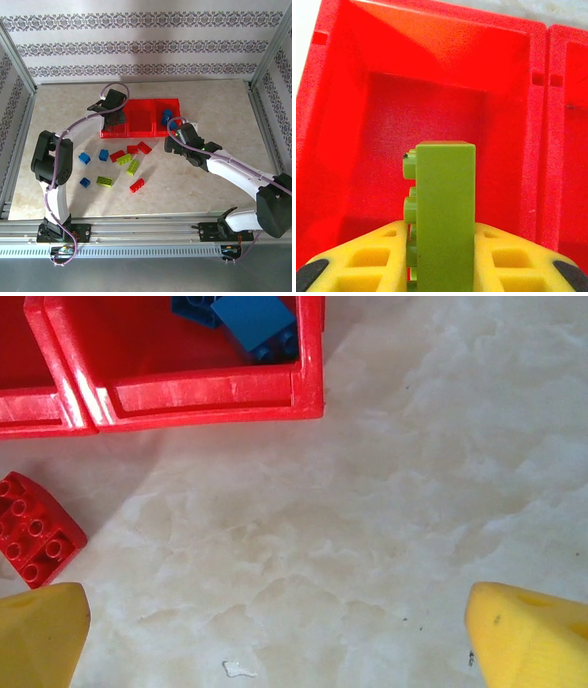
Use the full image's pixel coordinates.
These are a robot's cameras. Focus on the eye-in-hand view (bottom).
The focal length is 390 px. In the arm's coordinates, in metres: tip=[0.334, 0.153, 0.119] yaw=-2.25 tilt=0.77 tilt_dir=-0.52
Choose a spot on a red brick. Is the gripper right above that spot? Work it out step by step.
Red brick: at (26, 541)
Going straight down, the gripper lands at: (308, 589)
Error right in the image ≈ -0.146 m
Error up in the image ≈ 0.023 m
Image right, in the arm's axes = (cos(yaw), sin(yaw)) = (cos(-2.25), sin(-2.25)) = (-0.628, -0.778)
Image up, in the arm's axes = (-sin(yaw), cos(yaw)) = (0.778, -0.628)
Move = error right · image right + error up · image up = -0.146 · (-0.628, -0.778) + 0.023 · (0.778, -0.628) = (0.110, 0.099) m
Goal = tip + move = (0.334, 0.153) + (0.110, 0.099) = (0.444, 0.252) m
Distance to move = √(0.110² + 0.099²) = 0.148 m
Lined up (within 0.02 m)? 0.148 ≥ 0.02, so no
